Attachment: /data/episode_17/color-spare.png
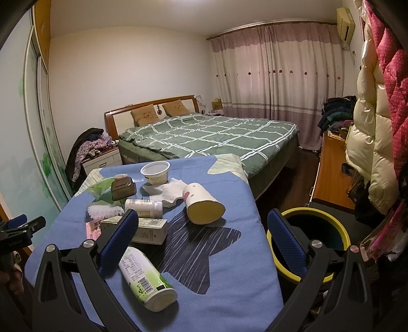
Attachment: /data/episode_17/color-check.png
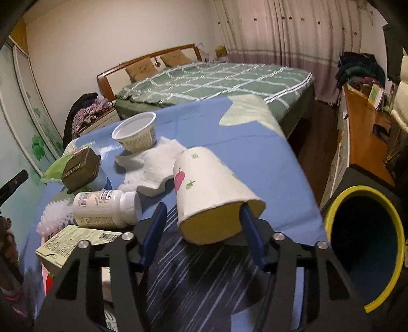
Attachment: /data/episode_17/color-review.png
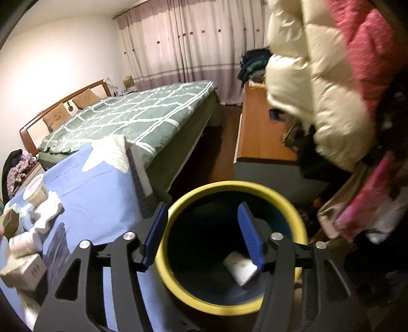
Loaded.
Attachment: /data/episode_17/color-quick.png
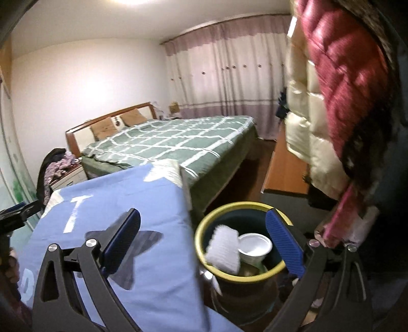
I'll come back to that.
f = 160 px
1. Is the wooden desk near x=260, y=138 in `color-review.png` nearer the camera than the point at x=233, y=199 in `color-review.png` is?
No.
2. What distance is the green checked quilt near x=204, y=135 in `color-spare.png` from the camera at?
About 66.6 inches.
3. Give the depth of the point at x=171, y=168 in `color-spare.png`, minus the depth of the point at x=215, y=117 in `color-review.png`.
-76.0 inches.
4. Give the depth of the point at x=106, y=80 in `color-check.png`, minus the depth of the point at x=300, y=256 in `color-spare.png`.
63.6 inches.
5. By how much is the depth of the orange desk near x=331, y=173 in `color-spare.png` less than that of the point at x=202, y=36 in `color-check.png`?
65.9 inches.
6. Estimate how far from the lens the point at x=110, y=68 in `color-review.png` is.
About 92.0 inches.
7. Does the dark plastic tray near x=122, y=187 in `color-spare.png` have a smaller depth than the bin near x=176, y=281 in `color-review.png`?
No.
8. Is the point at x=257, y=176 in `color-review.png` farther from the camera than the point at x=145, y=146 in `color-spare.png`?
No.
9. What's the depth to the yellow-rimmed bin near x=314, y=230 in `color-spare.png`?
About 13.3 inches.
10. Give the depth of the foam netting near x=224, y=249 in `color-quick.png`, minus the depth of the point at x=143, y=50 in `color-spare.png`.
-72.1 inches.
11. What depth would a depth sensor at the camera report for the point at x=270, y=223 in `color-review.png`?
About 10.6 inches.
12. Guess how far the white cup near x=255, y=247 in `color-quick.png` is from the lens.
About 14.5 inches.
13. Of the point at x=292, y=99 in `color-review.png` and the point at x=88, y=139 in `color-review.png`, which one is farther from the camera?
The point at x=88, y=139 in `color-review.png`.
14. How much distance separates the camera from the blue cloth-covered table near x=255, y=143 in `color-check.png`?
About 9.4 inches.
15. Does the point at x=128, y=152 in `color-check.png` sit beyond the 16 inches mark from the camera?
No.
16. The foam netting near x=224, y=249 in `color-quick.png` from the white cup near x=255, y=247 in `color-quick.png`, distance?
About 4.8 inches.
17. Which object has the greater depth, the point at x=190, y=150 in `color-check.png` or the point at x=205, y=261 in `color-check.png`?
The point at x=190, y=150 in `color-check.png`.
